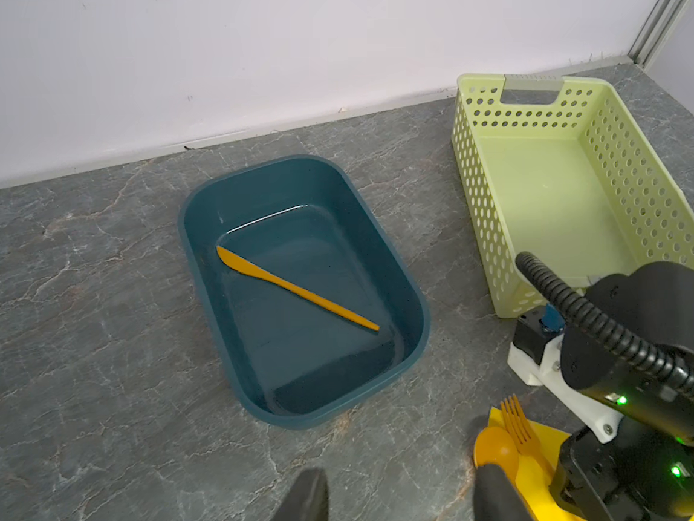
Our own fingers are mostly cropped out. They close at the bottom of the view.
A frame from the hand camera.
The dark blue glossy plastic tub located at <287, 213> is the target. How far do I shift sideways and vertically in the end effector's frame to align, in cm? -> 11.4 cm to the left / 7.6 cm down.
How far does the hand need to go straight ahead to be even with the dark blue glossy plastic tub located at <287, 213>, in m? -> 0.374 m.
